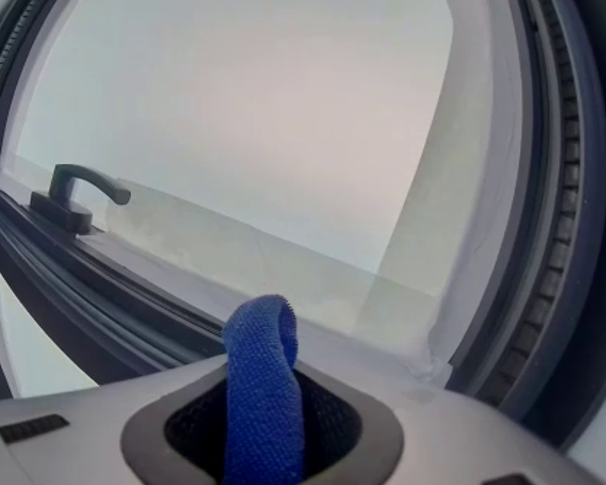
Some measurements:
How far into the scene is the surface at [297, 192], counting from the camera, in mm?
154 mm
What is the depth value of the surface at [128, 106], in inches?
6.3 in
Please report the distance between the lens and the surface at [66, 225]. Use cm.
13.6 cm
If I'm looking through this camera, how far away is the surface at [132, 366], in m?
0.094 m
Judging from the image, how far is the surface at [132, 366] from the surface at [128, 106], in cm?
23.7 cm
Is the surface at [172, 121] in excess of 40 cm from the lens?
Nope
